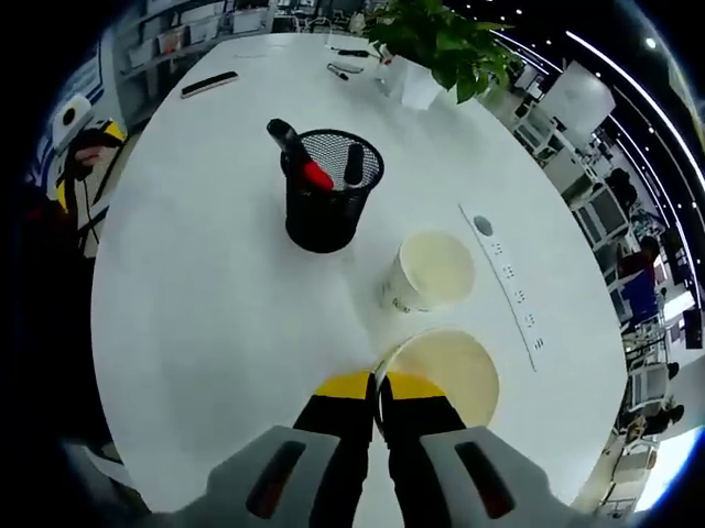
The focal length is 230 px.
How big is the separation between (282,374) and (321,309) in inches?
3.61

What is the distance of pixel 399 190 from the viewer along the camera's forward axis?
1.461ft

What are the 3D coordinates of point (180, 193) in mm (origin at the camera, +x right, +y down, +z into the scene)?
(-334, -135, 291)

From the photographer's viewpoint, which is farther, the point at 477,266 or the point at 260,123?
the point at 260,123

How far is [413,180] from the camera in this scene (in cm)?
48.2

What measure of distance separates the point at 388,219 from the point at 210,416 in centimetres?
38.7

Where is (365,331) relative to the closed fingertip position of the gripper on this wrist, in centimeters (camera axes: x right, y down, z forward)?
(-1.6, 2.1, 14.9)

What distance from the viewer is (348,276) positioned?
310 millimetres

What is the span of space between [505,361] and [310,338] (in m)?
0.302

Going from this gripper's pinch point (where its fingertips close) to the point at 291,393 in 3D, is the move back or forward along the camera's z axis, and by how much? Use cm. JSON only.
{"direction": "forward", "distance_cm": 8.5}

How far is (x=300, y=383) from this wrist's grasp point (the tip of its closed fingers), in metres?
0.145

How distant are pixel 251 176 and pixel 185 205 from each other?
0.132m

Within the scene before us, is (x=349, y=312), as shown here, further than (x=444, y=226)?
No

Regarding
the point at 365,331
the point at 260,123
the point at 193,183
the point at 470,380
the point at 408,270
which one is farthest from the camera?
the point at 260,123

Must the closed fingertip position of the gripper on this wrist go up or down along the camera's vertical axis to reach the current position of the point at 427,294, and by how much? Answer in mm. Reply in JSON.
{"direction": "up", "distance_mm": 30}

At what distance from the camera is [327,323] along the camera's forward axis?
0.877 ft

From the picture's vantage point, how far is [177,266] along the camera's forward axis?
0.236m

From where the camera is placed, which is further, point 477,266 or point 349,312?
point 477,266

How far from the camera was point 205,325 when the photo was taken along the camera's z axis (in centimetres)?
21.6

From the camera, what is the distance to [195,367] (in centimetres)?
18.7

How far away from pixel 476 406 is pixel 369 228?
0.298 meters

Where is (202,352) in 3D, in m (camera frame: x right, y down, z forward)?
(-0.189, 0.094, 0.199)

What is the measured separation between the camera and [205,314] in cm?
22.3

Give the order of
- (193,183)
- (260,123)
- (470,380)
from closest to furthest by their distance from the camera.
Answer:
(470,380) < (193,183) < (260,123)

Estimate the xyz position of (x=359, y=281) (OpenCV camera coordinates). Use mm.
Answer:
(-13, 16, 312)

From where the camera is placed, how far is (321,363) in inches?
9.47

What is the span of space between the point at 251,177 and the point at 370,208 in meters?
0.225
